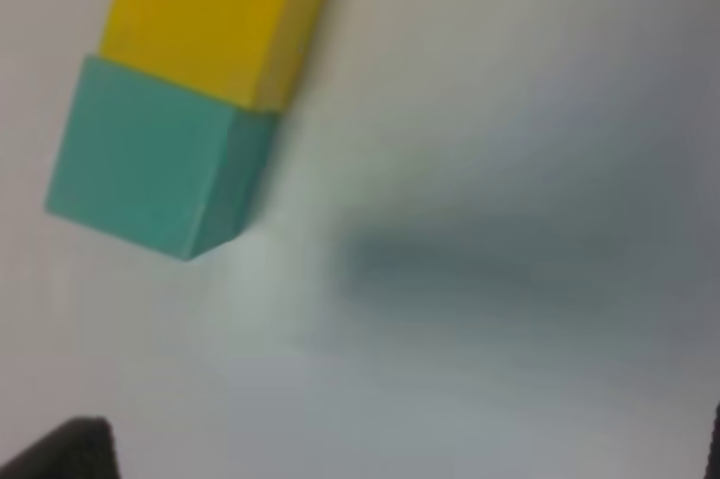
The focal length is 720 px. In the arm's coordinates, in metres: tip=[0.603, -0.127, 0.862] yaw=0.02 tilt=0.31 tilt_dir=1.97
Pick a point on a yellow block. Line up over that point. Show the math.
Yellow block: at (225, 37)
Where the gripper would land: (414, 333)
Offset right in the image: about -0.046 m
Offset up in the image: about 0.077 m
Image right, in the arm's axes = (cos(yaw), sin(yaw)) = (cos(0.02), sin(0.02)) = (1.000, 0.020)
Image up, in the arm's axes = (-sin(yaw), cos(yaw)) = (-0.020, 1.000)
Move = offset right * image right + offset up * image up = -0.046 * (1.000, 0.020) + 0.077 * (-0.020, 1.000) = (-0.048, 0.076) m
New position = tip + move = (0.603, -0.127) + (-0.048, 0.076) = (0.555, -0.051) m
Length of the move = sqrt((-0.048)^2 + 0.076^2) = 0.090 m
Lined up already (within 0.02 m)? 0.090 >= 0.02, so no
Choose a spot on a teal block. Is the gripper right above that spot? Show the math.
Teal block: at (161, 161)
Where the gripper would land: (414, 333)
Offset right in the image: about -0.063 m
Offset up in the image: about 0.047 m
Image right, in the arm's axes = (cos(yaw), sin(yaw)) = (cos(0.02), sin(0.02)) = (1.000, 0.020)
Image up, in the arm's axes = (-sin(yaw), cos(yaw)) = (-0.020, 1.000)
Move = offset right * image right + offset up * image up = -0.063 * (1.000, 0.020) + 0.047 * (-0.020, 1.000) = (-0.064, 0.046) m
New position = tip + move = (0.603, -0.127) + (-0.064, 0.046) = (0.539, -0.081) m
Length of the move = sqrt((-0.064)^2 + 0.046^2) = 0.079 m
Lined up (within 0.02 m)? 0.079 >= 0.02, so no
